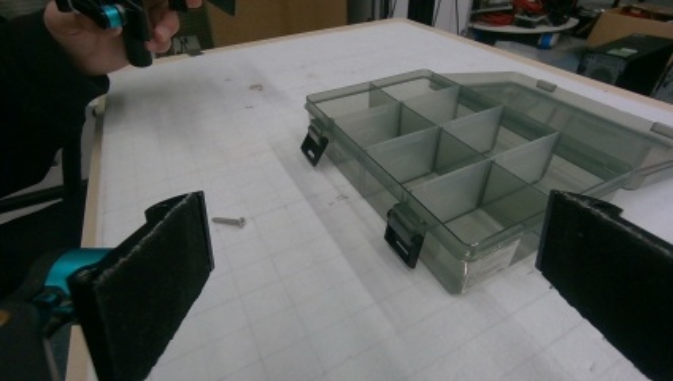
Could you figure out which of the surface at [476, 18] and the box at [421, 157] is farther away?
surface at [476, 18]
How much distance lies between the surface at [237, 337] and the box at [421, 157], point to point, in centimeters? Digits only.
16.9
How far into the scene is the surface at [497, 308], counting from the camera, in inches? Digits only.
6.9
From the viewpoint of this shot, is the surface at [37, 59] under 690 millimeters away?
Yes
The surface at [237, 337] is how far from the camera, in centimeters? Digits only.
17.1
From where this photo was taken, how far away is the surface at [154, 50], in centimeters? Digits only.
32.5
